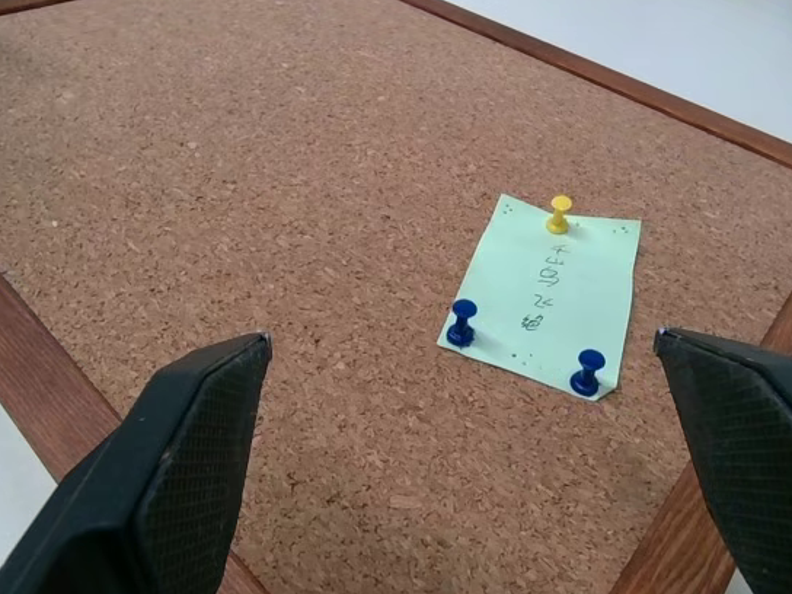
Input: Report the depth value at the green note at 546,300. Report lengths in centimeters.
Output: The depth is 19.1 centimeters.
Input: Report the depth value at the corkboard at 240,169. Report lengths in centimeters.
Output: The depth is 23.1 centimeters.
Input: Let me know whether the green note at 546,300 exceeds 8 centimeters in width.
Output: Nope
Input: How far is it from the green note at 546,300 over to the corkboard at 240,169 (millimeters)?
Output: About 132 millimeters apart.
